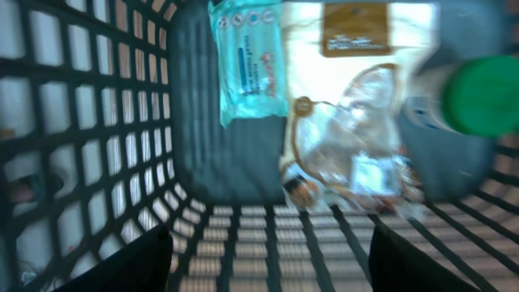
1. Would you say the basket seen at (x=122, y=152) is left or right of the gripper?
Left
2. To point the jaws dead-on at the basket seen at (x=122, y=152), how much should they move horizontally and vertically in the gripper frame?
10.5 centimeters left; 2.0 centimeters down
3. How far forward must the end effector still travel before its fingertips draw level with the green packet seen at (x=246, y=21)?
Around 21.9 centimeters
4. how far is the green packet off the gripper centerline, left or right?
1.4 centimeters left
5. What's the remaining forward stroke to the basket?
Around 10.7 centimeters
